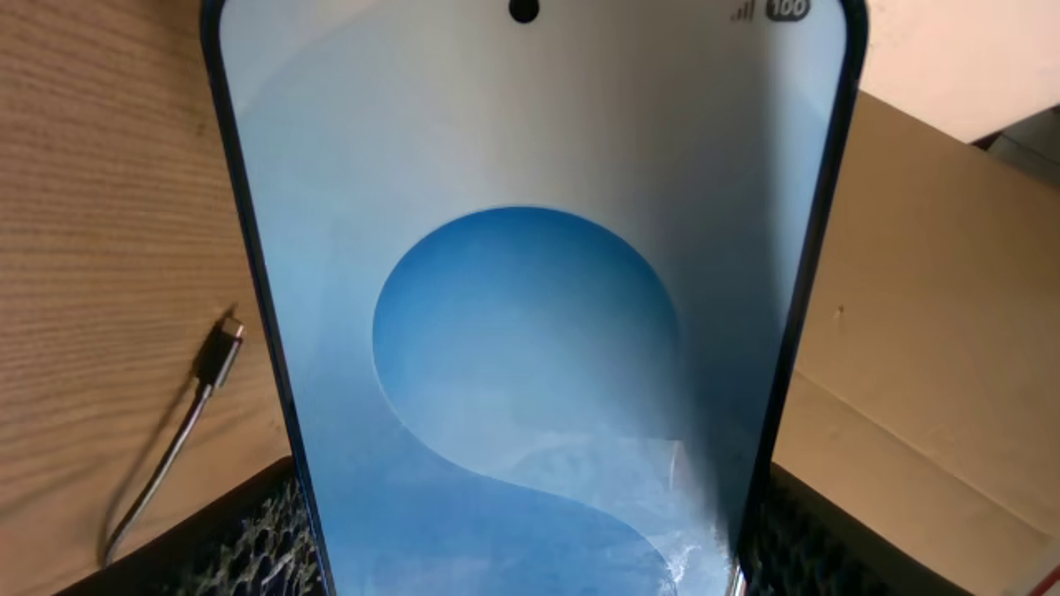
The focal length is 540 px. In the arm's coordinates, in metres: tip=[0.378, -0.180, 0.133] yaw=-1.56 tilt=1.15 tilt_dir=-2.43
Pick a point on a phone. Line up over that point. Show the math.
Phone: pixel (535, 173)
Going straight down, the gripper lands at: (528, 489)
Offset right in the image ≈ 0.032 m
Offset up in the image ≈ 0.042 m
Image right, in the arm's axes = (cos(yaw), sin(yaw)) = (cos(-1.56), sin(-1.56)) = (0.011, -1.000)
Image up, in the arm's axes = (-sin(yaw), cos(yaw)) = (1.000, 0.011)
Move = offset right * image right + offset up * image up = 0.032 * (0.011, -1.000) + 0.042 * (1.000, 0.011) = (0.042, -0.032) m
Goal = tip + move = (0.378, -0.180) + (0.042, -0.032) = (0.420, -0.212) m
Length of the move = sqrt(0.042^2 + (-0.032)^2) = 0.053 m
Already lined up (within 0.02 m)? 0.053 >= 0.02, so no
